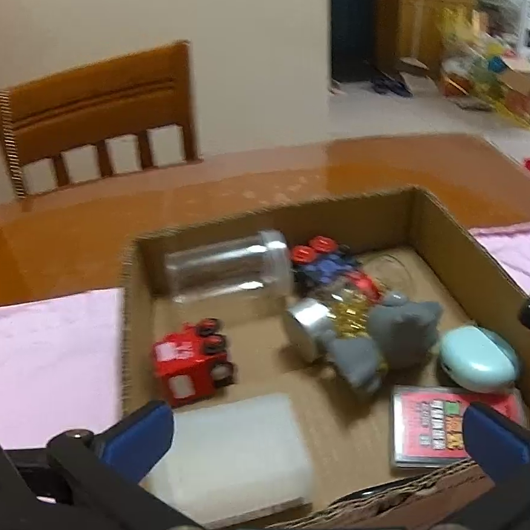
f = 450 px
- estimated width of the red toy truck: 0.048 m
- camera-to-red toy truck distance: 0.268 m
